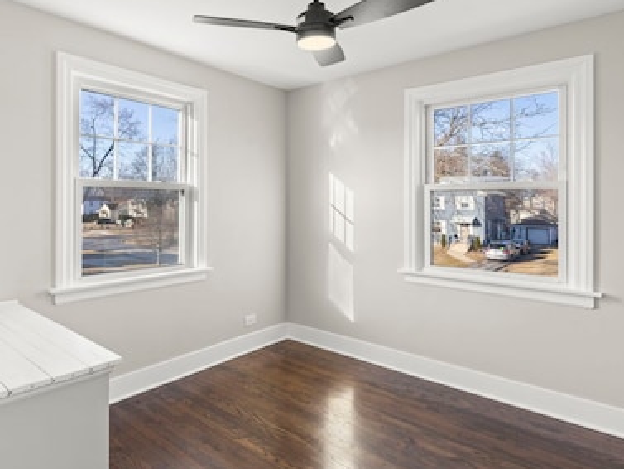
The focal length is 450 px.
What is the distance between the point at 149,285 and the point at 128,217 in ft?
1.74

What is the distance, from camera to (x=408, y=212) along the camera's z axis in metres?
3.76

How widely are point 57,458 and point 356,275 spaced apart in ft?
9.49

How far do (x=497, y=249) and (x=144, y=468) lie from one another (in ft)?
9.04

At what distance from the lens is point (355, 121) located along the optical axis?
4036mm

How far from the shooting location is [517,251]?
3.44 metres

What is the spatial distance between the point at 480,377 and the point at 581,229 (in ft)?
4.08

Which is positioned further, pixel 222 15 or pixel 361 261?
pixel 361 261

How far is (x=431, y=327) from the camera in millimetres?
3711

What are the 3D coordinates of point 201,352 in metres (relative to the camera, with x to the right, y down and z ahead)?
(-0.93, 0.96, 3.70)

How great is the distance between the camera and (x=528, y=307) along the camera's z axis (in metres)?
3.30

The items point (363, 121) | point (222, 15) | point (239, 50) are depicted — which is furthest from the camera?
point (363, 121)

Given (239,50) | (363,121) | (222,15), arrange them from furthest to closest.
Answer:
1. (363,121)
2. (239,50)
3. (222,15)

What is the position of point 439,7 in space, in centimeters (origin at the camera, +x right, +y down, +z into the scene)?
(75, -136, 272)

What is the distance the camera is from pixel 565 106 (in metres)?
3.18

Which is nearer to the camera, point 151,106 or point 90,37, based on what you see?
point 90,37

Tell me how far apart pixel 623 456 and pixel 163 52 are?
389cm

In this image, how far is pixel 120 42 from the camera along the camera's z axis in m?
2.97

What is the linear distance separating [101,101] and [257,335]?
2.46 m

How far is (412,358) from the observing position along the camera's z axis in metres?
3.80

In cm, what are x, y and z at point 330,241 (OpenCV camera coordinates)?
(15, 5, 428)

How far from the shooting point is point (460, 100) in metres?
3.56

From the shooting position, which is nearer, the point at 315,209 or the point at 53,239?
the point at 53,239
